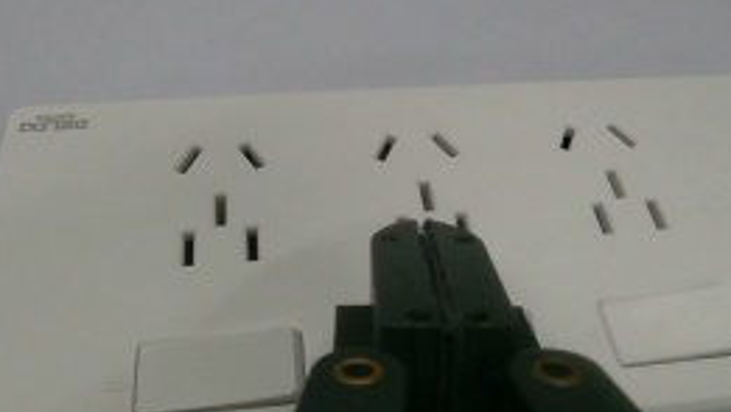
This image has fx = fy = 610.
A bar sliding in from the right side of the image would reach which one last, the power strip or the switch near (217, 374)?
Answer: the switch
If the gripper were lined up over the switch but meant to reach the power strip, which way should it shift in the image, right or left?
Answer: right
